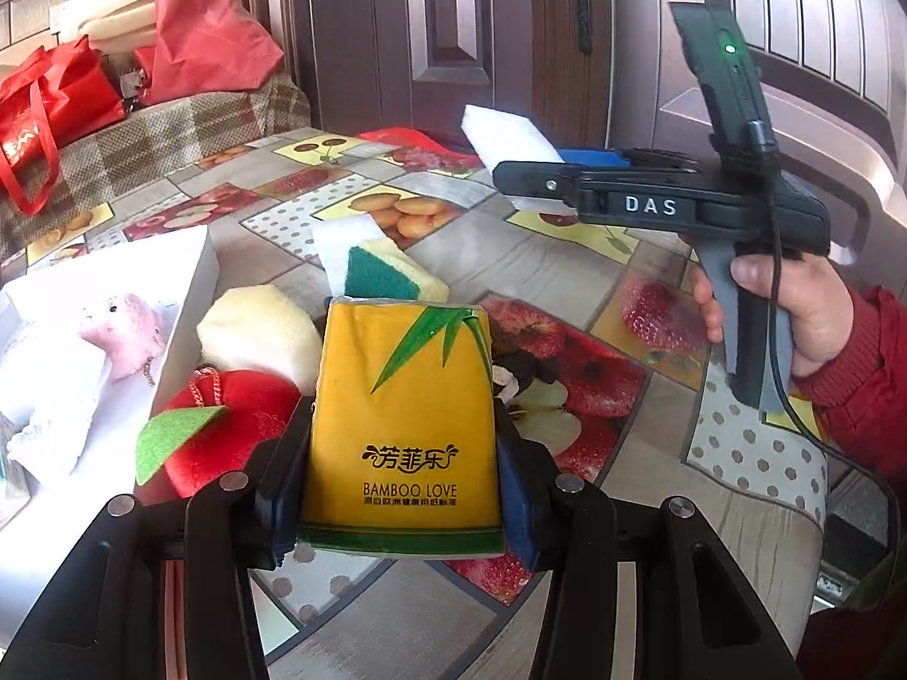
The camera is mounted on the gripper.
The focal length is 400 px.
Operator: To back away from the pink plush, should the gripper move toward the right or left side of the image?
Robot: right
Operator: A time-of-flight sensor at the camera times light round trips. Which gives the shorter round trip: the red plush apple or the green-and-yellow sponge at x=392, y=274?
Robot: the red plush apple
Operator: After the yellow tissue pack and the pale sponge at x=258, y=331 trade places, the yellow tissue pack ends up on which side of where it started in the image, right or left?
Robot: left
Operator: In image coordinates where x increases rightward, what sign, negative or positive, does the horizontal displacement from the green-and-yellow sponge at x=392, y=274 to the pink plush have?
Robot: negative
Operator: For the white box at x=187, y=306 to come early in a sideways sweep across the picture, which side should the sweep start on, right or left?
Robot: left
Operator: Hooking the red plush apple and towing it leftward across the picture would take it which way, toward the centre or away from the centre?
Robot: away from the centre
